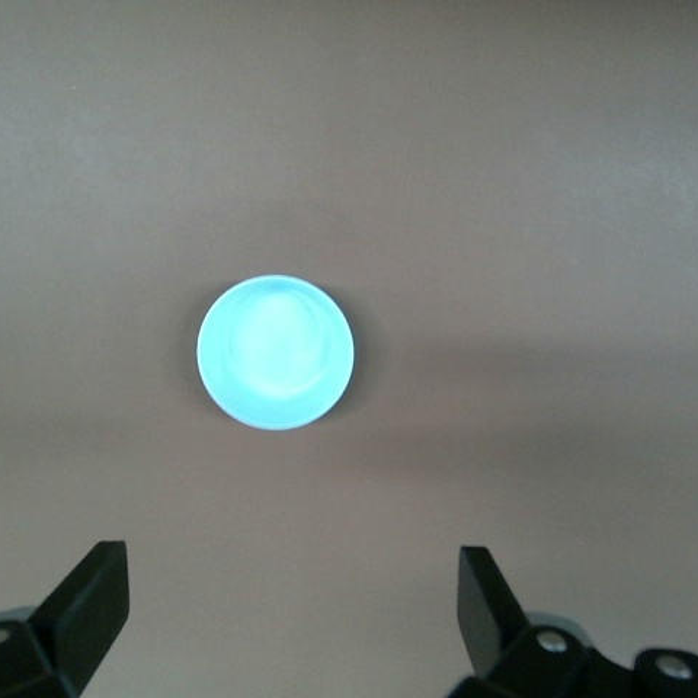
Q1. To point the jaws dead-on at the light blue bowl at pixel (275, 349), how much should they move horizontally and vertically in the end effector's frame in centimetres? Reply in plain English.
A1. Slide 3.6 cm to the left and 2.5 cm up.

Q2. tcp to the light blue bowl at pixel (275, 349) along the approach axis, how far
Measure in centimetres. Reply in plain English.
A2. About 31.5 cm.

